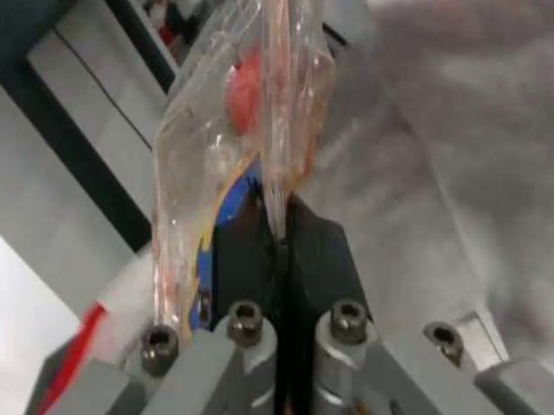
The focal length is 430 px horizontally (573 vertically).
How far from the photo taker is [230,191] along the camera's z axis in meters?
0.143

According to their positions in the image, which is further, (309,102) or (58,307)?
(58,307)

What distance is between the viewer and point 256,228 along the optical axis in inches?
4.82

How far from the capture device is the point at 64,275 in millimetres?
736

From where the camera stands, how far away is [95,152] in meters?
0.749

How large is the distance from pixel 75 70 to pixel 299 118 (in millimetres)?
898

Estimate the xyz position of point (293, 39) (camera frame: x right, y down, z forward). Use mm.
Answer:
(5, -42, 143)

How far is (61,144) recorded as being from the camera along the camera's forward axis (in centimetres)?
71.3

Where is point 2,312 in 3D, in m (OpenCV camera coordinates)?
(-0.497, 0.143, 0.717)

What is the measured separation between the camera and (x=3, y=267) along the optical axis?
671mm

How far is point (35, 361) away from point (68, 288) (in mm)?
152

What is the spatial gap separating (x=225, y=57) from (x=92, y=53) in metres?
0.934

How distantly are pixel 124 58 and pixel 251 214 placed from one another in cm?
107.1

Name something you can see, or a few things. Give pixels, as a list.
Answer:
- clear hinged plastic tray (239, 115)

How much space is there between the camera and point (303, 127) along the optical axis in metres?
0.140

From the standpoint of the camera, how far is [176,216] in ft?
0.522

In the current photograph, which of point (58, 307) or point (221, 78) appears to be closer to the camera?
point (221, 78)
